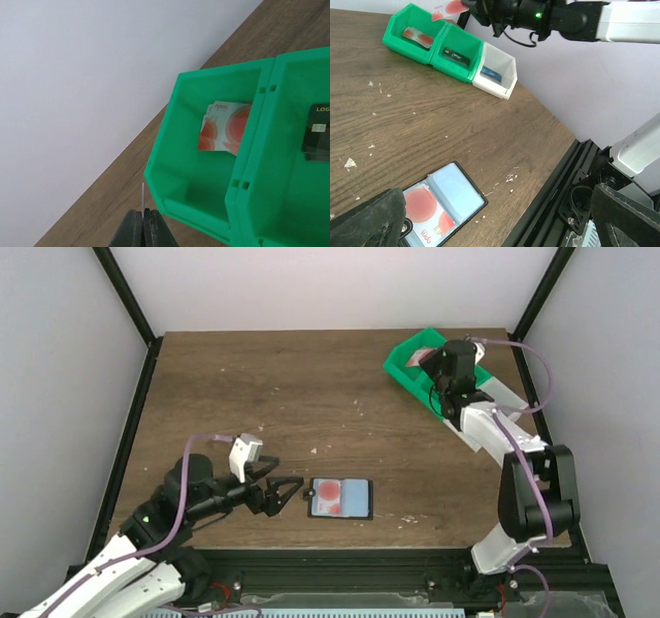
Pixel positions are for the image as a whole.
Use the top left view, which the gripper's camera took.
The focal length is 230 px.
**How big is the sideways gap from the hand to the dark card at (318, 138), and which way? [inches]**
About 6.9 inches right.

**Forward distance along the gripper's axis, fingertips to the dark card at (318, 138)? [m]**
Estimated 0.138 metres.

